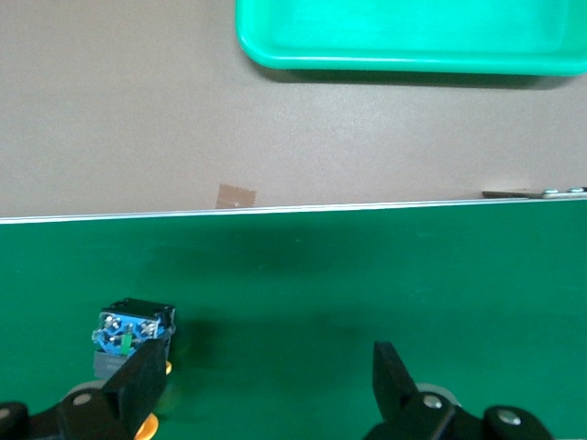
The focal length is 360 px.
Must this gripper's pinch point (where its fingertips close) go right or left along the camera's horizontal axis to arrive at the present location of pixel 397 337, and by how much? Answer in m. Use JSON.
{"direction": "right", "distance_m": 0.072}

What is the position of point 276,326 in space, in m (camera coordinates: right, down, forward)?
(-0.012, 0.063, 0.214)

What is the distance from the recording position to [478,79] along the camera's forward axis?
25.9 centimetres

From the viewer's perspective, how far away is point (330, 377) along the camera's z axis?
0.708ft

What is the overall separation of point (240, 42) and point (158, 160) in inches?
4.27

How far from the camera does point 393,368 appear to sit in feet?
0.404

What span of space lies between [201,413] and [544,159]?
300mm

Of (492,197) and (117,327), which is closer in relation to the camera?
(117,327)

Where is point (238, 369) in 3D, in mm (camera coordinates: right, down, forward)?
(-35, 91, 217)

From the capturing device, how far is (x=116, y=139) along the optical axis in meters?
0.276

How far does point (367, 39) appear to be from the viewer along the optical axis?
258 mm

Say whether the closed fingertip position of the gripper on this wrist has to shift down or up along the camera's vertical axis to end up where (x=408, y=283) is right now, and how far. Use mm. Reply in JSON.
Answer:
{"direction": "up", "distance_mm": 23}

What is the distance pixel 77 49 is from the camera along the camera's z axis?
0.269 m

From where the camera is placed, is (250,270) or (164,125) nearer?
(250,270)

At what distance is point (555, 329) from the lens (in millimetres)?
209

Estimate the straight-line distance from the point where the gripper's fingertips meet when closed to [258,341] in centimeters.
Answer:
5.4

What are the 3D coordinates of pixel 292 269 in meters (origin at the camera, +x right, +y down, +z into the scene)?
(-0.002, 0.028, 0.210)

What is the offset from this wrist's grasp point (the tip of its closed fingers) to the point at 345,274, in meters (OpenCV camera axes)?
(0.040, -0.029, 0.045)

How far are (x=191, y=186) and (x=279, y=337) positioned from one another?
0.137m

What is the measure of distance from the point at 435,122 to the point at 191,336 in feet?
0.744

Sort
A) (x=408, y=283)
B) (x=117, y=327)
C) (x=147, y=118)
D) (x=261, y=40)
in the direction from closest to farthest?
1. (x=117, y=327)
2. (x=408, y=283)
3. (x=261, y=40)
4. (x=147, y=118)

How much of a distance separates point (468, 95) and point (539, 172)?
0.262 feet

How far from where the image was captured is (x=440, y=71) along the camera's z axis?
0.239 metres

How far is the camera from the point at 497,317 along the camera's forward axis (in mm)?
209

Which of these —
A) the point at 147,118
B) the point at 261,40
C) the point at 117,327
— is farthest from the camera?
the point at 147,118

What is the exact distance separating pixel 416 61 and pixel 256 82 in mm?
115

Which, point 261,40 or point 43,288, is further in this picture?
point 261,40
